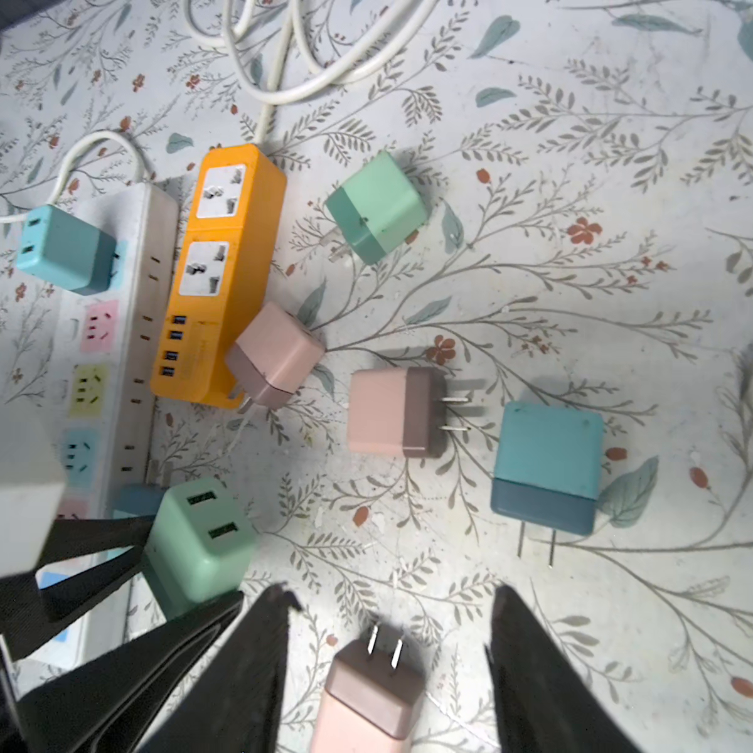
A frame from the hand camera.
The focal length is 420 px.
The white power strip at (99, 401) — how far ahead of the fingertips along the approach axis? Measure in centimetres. 17.9 centimetres
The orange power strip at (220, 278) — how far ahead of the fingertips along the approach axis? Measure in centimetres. 19.4 centimetres
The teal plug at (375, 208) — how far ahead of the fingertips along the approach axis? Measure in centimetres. 18.2 centimetres
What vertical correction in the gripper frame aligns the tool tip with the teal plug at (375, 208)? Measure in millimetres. up by 58 millimetres
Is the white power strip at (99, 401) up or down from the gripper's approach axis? down
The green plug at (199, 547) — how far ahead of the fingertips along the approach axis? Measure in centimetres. 5.5 centimetres
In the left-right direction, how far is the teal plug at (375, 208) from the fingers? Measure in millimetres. left by 11 millimetres
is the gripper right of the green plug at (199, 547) yes
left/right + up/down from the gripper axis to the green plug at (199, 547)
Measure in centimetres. left by 7.5 centimetres / down by 4.3 centimetres
